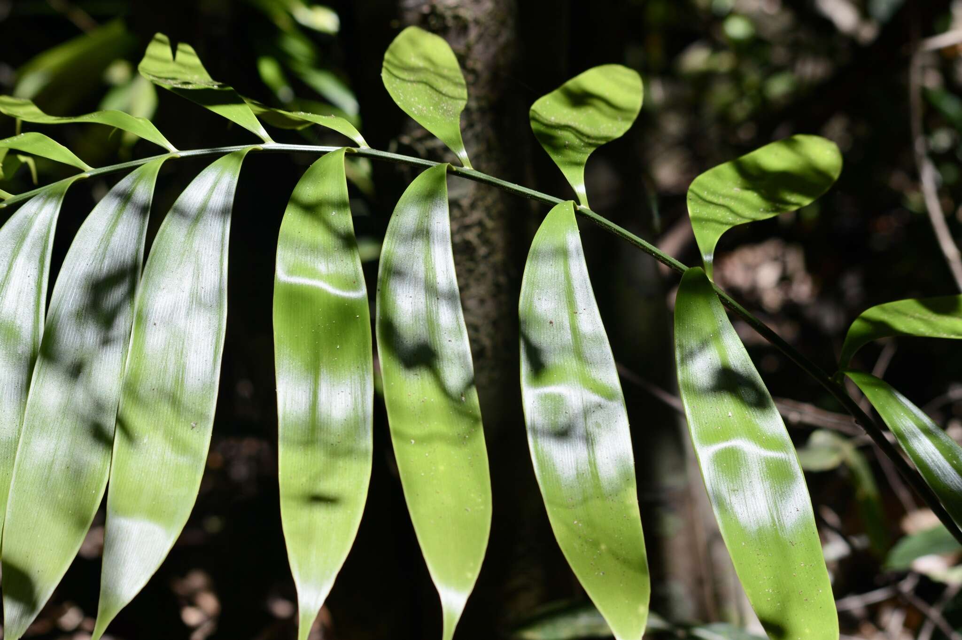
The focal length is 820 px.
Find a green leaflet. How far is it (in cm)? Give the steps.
Pixel: (321, 380)
Endpoints: (305, 638), (324, 157)
Size in pixels = √((324 − 305)² + (638 − 157)²) = 481 px
True size ≈ 14.5 cm
Depth = focal length × true size / size in pixels = 820 × 14.5 / 481 = 24.7 cm
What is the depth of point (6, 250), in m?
0.274
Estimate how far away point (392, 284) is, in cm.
26.2
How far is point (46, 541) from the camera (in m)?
0.239
